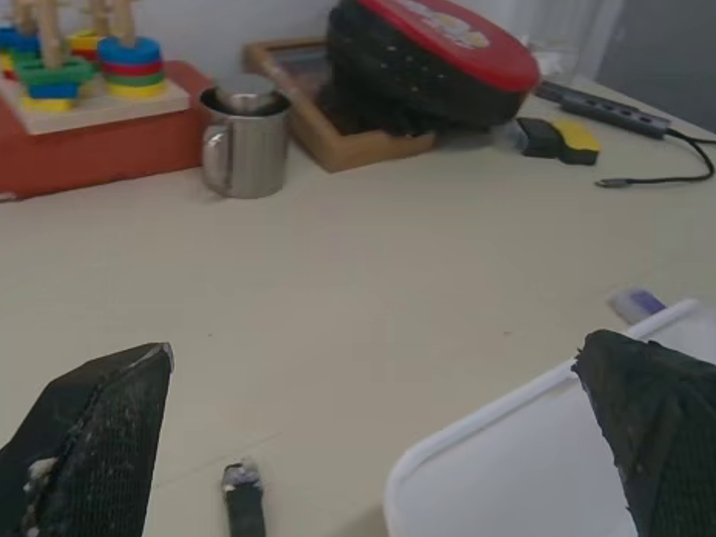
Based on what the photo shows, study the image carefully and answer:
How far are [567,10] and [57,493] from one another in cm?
88.8

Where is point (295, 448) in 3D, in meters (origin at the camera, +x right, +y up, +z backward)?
(-0.032, -0.091, -0.302)

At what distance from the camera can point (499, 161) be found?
0.626 meters

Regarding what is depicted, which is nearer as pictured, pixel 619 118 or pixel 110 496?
pixel 110 496

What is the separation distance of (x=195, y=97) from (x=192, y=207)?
99mm

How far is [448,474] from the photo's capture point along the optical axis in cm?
20.5

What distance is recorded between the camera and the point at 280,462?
29.4 cm

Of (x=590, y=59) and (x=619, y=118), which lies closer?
(x=619, y=118)

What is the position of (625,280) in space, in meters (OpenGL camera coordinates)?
(0.202, -0.009, -0.467)

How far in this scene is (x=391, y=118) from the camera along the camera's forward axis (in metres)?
0.584

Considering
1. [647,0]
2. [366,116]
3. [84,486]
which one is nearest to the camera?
[84,486]

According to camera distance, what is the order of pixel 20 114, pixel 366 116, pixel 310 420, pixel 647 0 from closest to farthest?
pixel 310 420, pixel 20 114, pixel 366 116, pixel 647 0

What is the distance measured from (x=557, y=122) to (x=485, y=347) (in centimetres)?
38.5

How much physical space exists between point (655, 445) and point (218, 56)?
24.43 inches

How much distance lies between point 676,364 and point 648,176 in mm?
621

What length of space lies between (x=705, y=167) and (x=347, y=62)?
40.6cm

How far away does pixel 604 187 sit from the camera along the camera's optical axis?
1.975 feet

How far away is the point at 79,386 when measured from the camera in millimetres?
75

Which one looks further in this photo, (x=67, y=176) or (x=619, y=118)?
(x=619, y=118)

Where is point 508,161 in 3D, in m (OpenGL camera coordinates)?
(0.151, 0.107, -0.628)

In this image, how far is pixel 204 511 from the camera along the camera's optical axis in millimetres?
267

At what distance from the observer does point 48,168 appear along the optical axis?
18.04 inches

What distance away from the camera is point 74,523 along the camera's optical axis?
63 millimetres
